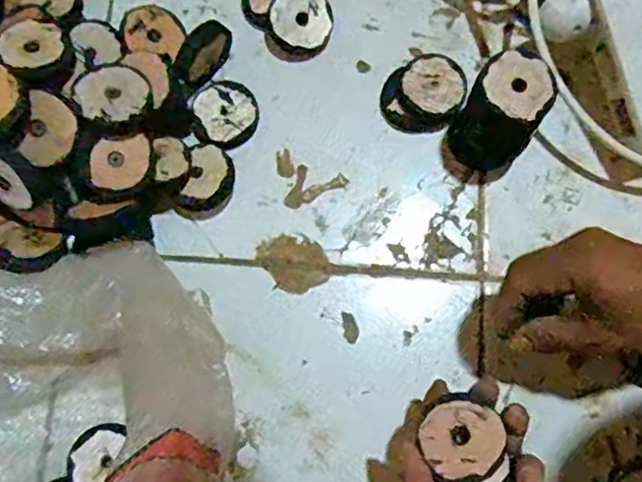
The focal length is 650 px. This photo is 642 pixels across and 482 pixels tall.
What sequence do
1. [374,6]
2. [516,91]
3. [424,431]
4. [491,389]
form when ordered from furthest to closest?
[374,6], [491,389], [516,91], [424,431]

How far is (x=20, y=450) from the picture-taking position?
1.474 ft

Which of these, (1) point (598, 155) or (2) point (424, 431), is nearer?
(2) point (424, 431)

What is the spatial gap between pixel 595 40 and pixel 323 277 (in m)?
0.256

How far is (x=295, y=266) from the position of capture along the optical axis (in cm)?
48.1

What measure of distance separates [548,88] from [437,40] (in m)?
0.129

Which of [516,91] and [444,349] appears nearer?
[516,91]

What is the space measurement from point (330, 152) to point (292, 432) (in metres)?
0.209

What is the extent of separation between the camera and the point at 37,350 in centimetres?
41.8

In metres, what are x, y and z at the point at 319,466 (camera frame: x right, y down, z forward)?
(-0.001, 0.156, 0.451)

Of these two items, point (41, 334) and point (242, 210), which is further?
point (242, 210)

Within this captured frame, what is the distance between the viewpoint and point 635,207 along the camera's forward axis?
495mm

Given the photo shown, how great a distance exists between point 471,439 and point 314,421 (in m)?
0.126

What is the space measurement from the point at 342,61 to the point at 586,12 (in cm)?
18.0

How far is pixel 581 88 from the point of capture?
18.37 inches

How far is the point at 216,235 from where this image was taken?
1.580 feet

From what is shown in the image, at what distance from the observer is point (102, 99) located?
418 millimetres

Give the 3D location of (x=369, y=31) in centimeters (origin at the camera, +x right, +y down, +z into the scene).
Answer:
(3.9, -16.7, 52.1)

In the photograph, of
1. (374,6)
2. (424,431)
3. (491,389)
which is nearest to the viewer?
(424,431)

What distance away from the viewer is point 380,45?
519 mm

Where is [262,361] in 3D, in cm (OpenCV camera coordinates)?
(-4.2, 8.7, 46.8)

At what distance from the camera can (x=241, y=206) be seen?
1.601ft

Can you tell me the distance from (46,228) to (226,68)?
0.590 feet
